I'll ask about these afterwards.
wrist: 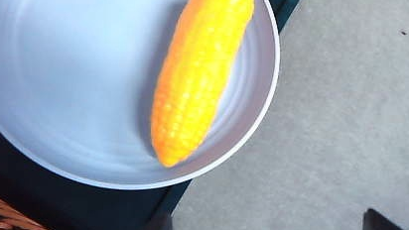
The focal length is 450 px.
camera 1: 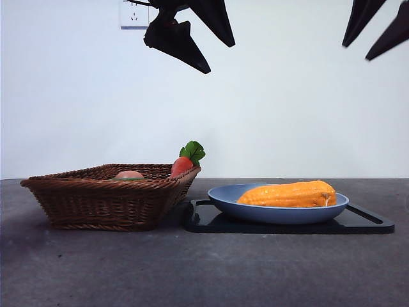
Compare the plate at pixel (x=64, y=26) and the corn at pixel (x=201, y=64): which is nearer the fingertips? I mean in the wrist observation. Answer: the corn
